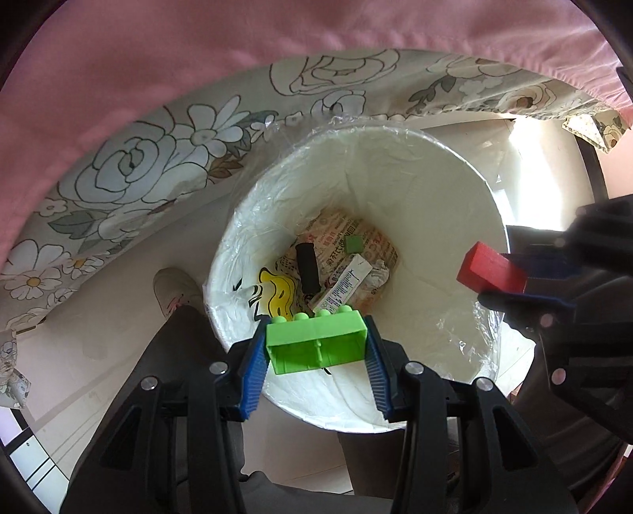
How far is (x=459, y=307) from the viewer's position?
20.1 centimetres

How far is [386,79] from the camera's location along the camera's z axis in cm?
11.7

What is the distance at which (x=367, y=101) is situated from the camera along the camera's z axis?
14.8 centimetres

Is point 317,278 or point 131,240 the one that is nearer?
point 131,240

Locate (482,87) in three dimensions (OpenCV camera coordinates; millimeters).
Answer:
(127, -136, 118)

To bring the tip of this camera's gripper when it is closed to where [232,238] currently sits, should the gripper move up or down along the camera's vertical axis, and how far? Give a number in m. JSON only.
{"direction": "up", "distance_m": 0.050}

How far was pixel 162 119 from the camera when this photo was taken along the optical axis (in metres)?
0.07

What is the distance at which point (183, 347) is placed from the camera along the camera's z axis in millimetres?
231

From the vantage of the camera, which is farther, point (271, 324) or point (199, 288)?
point (199, 288)

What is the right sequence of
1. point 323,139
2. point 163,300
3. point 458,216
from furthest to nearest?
point 163,300
point 458,216
point 323,139

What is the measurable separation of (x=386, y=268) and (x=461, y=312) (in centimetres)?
22.5

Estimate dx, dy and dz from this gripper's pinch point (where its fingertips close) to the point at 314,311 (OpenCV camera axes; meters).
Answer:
(-0.007, 0.044, 0.253)

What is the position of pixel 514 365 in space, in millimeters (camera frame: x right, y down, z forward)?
(589, 310, 500)

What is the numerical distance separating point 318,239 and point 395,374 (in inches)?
14.51

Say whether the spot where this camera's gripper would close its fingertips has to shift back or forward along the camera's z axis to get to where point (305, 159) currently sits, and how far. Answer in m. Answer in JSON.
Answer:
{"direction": "forward", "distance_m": 0.029}

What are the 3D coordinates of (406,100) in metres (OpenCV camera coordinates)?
(0.068, -0.125, 0.147)

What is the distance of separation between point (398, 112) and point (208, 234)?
38.6cm

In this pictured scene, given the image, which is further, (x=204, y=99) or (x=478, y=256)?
(x=478, y=256)

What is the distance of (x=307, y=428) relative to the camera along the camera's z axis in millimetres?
482

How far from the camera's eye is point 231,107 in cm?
9.5

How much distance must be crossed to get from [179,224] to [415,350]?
0.45 metres

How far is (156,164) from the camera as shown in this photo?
0.10 m

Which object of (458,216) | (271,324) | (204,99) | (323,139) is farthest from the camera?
(458,216)

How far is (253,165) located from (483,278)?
15.7 centimetres

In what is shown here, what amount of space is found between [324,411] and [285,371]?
0.351 feet

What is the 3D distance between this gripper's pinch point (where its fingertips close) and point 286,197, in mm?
120

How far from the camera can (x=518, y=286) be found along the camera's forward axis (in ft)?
0.33
